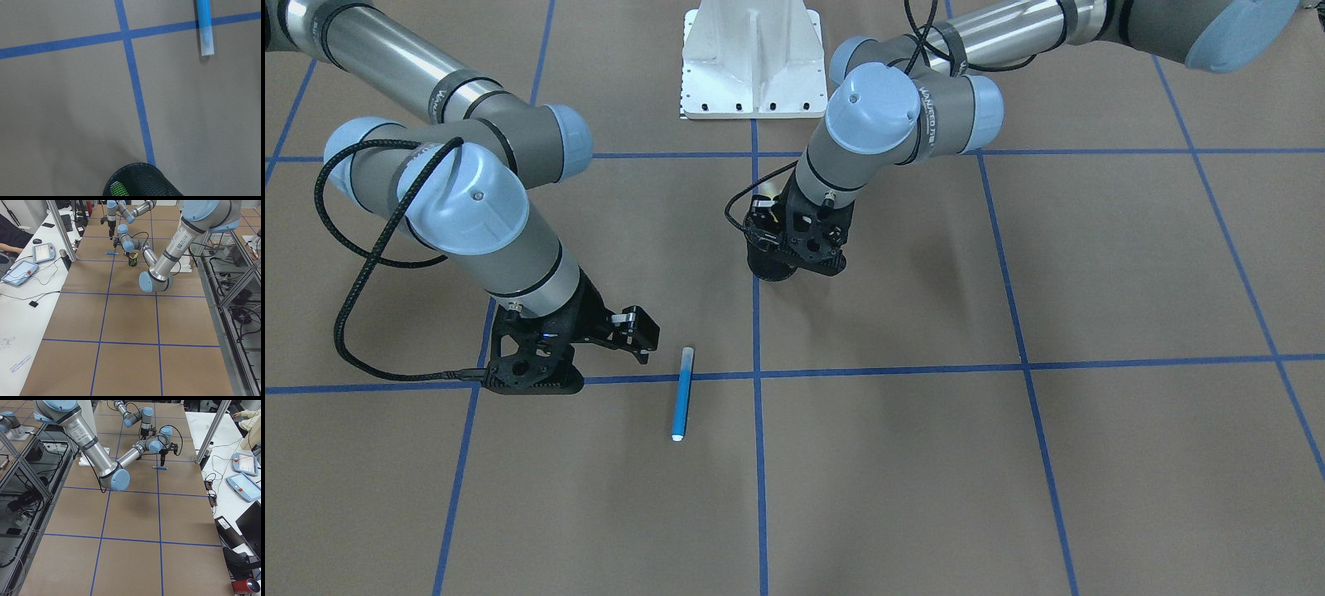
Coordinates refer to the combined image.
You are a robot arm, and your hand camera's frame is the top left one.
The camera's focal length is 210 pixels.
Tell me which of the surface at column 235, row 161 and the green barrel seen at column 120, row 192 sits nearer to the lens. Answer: The green barrel seen at column 120, row 192 is nearer the lens.
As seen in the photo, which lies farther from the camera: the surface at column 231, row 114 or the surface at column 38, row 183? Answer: That's the surface at column 231, row 114.
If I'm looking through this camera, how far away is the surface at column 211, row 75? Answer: It's roughly 274 millimetres from the lens.
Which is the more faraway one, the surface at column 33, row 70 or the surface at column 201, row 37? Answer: The farther one is the surface at column 201, row 37.
